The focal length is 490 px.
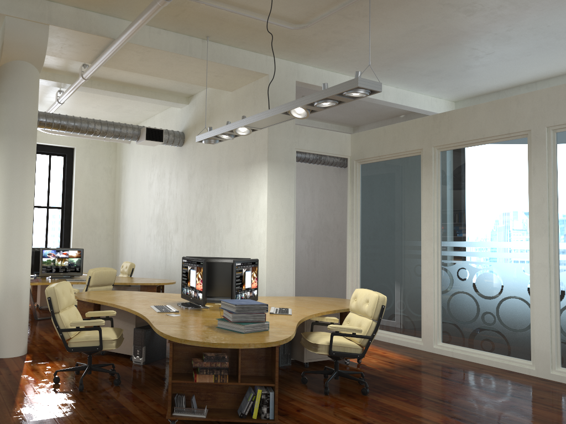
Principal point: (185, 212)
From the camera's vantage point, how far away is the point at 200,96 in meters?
9.62

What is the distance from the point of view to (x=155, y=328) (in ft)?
13.6

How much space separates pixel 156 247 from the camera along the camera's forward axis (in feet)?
36.5

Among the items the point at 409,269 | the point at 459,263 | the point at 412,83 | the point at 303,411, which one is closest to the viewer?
the point at 303,411

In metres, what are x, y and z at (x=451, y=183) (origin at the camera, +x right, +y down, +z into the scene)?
(3.75, -0.40, 6.89)

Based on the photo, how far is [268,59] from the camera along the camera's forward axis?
772 cm

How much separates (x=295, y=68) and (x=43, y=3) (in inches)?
159

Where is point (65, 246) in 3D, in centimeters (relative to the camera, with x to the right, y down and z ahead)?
(-322, 93, 1320)

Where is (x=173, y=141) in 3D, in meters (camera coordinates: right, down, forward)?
(-0.24, -1.44, 10.05)

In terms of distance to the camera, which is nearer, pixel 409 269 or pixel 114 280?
pixel 409 269

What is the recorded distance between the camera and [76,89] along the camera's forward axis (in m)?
8.34

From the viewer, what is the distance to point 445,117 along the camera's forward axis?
22.8 feet

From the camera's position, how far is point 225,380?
384 cm

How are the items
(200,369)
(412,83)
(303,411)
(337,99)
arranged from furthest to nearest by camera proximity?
(412,83) → (337,99) → (303,411) → (200,369)

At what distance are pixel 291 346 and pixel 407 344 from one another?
242cm

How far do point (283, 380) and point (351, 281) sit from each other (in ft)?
11.6

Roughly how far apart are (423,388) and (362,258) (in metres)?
3.28

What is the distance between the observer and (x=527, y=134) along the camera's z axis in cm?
603

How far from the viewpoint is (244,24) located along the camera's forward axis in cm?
663

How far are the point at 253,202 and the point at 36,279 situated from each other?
3840 millimetres

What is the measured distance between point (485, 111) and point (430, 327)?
10.0 feet

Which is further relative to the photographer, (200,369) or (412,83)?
(412,83)
